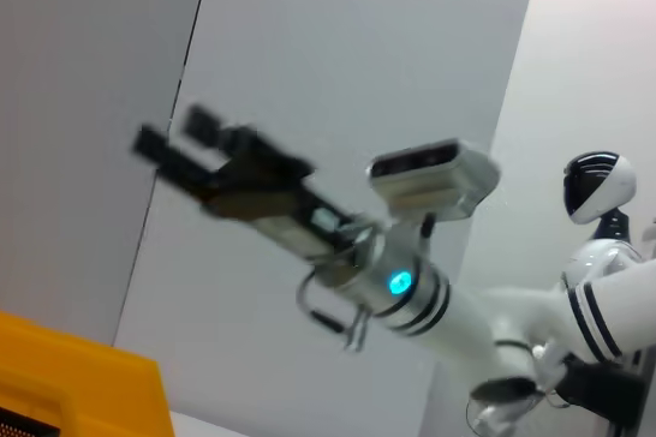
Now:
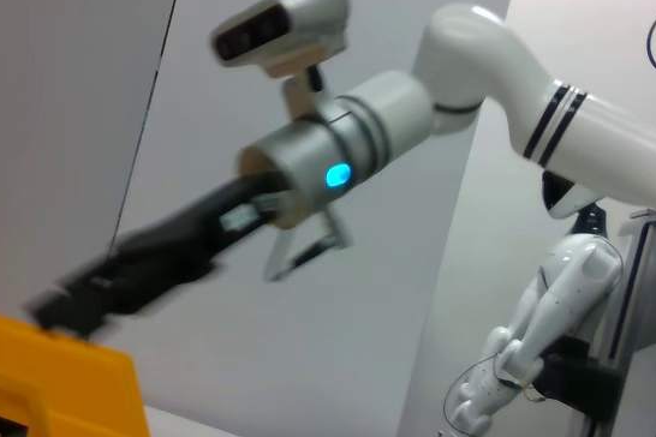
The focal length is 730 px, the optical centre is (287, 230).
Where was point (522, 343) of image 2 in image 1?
[544, 349]
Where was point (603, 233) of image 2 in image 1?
[626, 238]
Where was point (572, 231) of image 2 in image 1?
[594, 236]
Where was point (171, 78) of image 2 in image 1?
[193, 90]
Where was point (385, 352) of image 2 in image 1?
[405, 358]
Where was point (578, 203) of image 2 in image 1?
[600, 208]
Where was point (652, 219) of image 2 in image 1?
out of view
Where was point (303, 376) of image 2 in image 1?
[324, 381]
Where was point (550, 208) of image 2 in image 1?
[572, 213]
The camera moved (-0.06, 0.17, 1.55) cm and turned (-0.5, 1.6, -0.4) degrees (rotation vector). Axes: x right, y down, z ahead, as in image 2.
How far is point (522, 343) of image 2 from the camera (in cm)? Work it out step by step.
Match in image 1: (544, 349)
Lens distortion: small
Corrected for the turn = (544, 349) rotated by (0.5, -1.6, 0.4) degrees = (520, 343)
Shift in x = 520 - 522 = -2 px, too small to triangulate
Depth by eye ~ 188.9 cm
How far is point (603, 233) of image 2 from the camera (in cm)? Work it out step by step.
Match in image 1: (626, 238)
Lens distortion: small
Corrected for the turn = (626, 238) rotated by (0.5, -1.6, 0.4) degrees = (601, 234)
Shift in x = 601 - 603 = -2 px, too small to triangulate
Depth by eye ~ 202.0 cm
